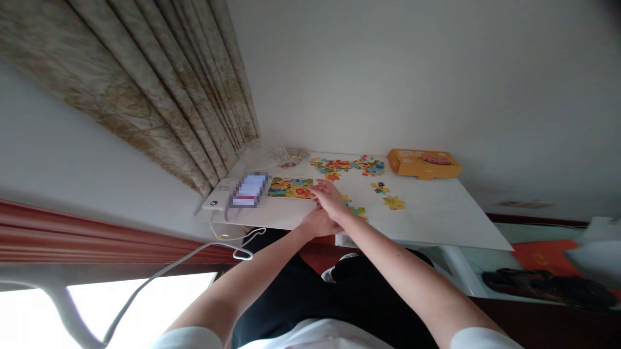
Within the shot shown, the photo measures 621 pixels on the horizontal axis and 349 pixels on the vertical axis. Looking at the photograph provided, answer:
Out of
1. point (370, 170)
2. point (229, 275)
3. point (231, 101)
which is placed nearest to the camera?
point (229, 275)

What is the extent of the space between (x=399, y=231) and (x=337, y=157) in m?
0.426

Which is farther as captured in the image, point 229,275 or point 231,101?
point 231,101

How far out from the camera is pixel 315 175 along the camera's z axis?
0.596 meters

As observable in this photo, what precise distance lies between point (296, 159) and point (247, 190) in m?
0.255

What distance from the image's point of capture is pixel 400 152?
637 millimetres

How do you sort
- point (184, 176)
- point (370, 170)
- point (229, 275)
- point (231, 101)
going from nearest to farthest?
point (229, 275) → point (184, 176) → point (231, 101) → point (370, 170)

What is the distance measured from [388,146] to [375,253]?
0.660m

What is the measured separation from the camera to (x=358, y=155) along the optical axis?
69.8 centimetres

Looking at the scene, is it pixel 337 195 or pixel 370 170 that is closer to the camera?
pixel 337 195

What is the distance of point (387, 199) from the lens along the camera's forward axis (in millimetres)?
525

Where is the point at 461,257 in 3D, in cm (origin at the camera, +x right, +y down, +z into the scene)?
(64.3, 45.7, 63.2)

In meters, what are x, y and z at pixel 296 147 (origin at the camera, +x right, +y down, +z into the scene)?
(-0.051, -0.168, 0.696)

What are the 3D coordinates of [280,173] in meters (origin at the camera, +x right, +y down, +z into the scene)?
(-0.112, -0.008, 0.607)

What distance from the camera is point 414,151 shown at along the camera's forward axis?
64.0 cm

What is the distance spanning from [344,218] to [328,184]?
5.39 inches

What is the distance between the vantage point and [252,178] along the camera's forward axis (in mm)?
523

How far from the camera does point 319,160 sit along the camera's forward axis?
65.5 centimetres

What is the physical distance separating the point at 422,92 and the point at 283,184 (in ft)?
3.022

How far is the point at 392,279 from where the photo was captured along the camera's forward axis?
0.283 metres

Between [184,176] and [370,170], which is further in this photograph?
[370,170]

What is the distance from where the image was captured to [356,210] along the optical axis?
0.486m

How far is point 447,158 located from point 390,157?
211mm
